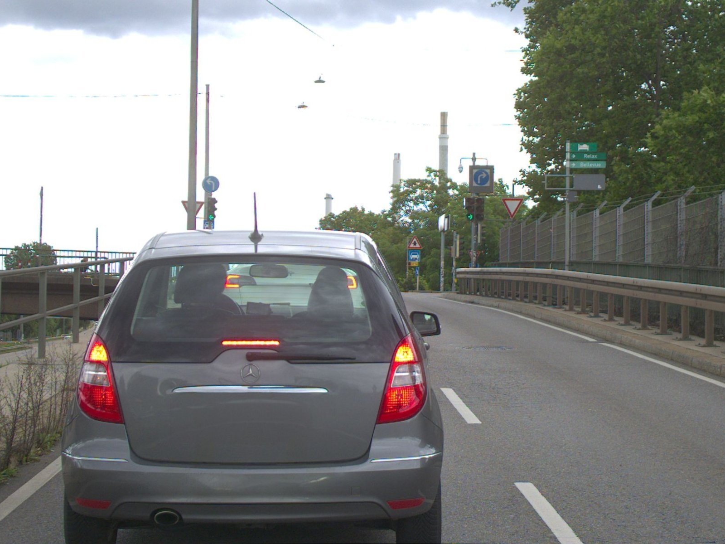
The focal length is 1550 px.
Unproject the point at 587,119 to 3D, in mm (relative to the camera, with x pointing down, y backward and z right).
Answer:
(-4245, -43372, 6285)

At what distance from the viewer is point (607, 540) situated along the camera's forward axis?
813cm

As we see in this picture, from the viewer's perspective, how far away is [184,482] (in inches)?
264

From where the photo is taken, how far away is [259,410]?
6.77 metres

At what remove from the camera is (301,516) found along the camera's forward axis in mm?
6719

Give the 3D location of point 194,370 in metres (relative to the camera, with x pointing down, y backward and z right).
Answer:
(0.43, -6.77, -0.73)

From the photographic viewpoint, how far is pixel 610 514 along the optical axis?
8.89 metres

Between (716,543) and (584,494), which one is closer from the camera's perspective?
(716,543)

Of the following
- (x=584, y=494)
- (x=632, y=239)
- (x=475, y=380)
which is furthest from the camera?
(x=632, y=239)

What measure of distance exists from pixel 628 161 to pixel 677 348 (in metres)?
17.6

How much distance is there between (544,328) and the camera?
90.8ft

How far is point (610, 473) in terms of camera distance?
10380 millimetres

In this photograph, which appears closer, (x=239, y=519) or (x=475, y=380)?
(x=239, y=519)

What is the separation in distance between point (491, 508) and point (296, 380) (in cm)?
264

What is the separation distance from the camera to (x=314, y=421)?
6.86 meters

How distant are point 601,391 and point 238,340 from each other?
9641mm

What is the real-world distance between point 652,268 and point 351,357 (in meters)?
21.9

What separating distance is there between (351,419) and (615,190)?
93.1ft

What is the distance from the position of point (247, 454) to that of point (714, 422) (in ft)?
24.6

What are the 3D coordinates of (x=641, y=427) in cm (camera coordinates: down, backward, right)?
(129, -1294, 232)

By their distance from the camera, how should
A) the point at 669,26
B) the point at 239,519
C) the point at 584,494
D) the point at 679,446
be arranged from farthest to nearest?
the point at 669,26 > the point at 679,446 > the point at 584,494 > the point at 239,519

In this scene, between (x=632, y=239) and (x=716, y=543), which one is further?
(x=632, y=239)

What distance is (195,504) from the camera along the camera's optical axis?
21.9 feet
